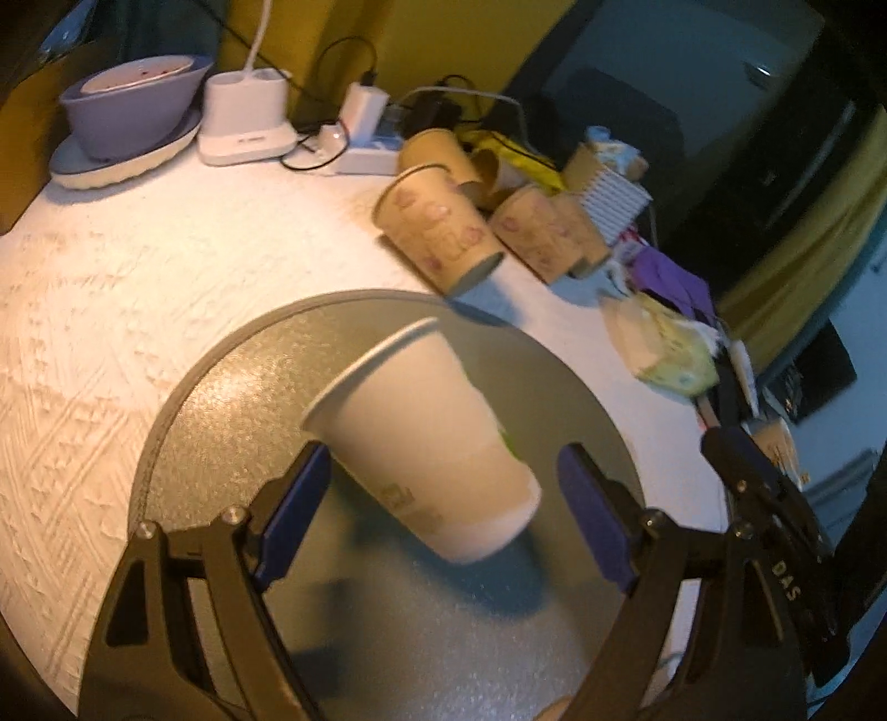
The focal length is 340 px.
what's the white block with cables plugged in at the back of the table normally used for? it's used for supplying power to plugged-in devices.
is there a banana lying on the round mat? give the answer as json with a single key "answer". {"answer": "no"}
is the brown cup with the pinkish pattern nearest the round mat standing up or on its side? it's lying on its side.
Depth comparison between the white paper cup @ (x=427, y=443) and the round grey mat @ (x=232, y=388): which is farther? round grey mat
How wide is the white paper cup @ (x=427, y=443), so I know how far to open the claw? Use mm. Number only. 55
